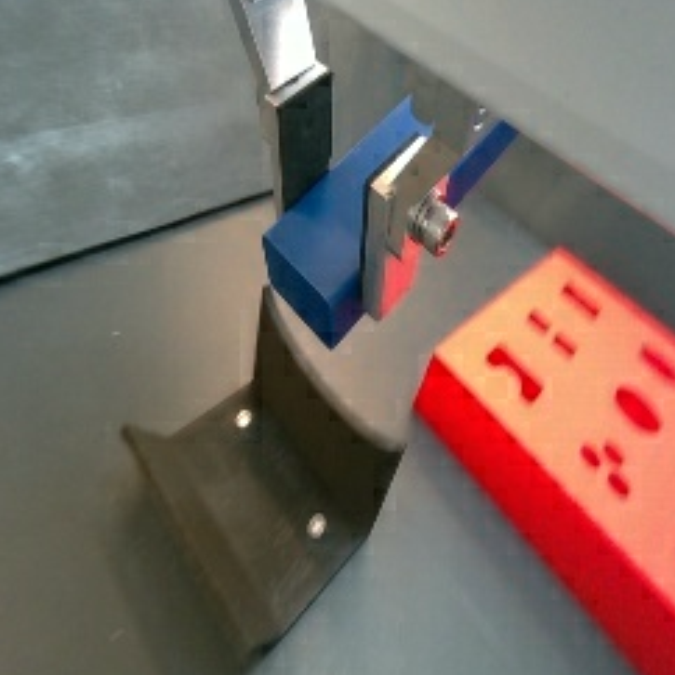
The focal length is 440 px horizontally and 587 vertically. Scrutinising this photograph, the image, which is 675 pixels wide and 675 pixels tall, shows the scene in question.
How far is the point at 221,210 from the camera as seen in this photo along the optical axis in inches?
17.90

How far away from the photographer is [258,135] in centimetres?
48.3

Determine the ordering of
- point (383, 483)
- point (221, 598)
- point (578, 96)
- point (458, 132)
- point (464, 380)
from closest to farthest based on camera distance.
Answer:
1. point (578, 96)
2. point (458, 132)
3. point (221, 598)
4. point (383, 483)
5. point (464, 380)

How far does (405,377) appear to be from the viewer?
378 mm

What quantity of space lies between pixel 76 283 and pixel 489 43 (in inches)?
14.50

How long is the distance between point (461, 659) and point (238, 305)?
0.26 meters

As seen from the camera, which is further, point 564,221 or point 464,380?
point 564,221

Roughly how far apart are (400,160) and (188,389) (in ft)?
0.82

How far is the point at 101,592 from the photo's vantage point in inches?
9.04

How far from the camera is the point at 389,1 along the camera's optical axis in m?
0.08

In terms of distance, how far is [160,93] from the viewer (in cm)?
41.5

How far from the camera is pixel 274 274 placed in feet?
0.49

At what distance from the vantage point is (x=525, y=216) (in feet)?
1.90

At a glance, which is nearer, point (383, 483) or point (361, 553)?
point (383, 483)

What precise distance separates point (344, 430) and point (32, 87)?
335mm

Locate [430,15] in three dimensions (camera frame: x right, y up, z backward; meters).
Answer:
(0.016, 0.042, -0.075)

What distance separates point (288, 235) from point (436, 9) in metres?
0.08

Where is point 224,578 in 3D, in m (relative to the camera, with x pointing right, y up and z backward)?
(-0.058, -0.093, -0.222)

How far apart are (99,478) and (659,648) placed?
346 millimetres

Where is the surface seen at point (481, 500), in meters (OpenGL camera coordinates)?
(0.105, -0.090, -0.323)

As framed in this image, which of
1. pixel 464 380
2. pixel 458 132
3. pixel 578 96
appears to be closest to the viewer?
pixel 578 96

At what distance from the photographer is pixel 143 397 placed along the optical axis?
30.4 cm
